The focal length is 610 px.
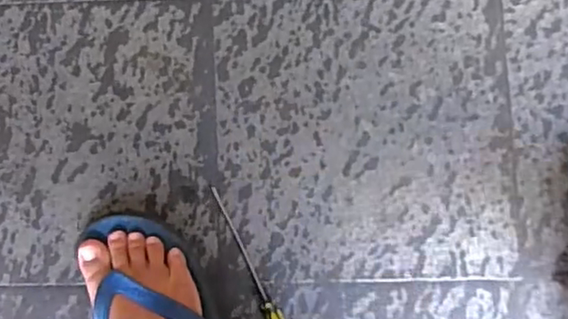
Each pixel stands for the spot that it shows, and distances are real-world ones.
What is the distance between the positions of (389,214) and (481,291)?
0.372 feet

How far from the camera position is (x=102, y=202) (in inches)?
23.64

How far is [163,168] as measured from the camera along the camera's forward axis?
2.011 ft

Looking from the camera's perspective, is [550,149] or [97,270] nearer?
[97,270]

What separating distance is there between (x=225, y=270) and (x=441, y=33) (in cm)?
32.9

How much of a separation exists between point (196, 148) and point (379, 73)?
0.203 m

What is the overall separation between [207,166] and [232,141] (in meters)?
0.037

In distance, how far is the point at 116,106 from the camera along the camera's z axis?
61.2cm

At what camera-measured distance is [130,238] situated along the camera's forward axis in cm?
58.1

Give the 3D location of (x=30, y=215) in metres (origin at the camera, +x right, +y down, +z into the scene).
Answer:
(-0.261, 0.059, 0.592)

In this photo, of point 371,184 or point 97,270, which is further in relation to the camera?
point 371,184

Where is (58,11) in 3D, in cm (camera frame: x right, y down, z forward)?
(-23.8, -15.8, 60.6)

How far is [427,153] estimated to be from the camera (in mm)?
654

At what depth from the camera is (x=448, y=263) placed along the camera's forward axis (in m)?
0.650

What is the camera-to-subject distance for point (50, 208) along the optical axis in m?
0.595

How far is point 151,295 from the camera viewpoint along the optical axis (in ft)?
1.848

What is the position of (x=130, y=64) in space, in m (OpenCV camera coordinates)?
(-0.161, -0.099, 0.615)

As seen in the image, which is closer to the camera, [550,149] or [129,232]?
[129,232]

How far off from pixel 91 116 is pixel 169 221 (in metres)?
0.136

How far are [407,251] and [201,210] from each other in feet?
0.685

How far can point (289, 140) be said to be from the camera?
2.088 ft
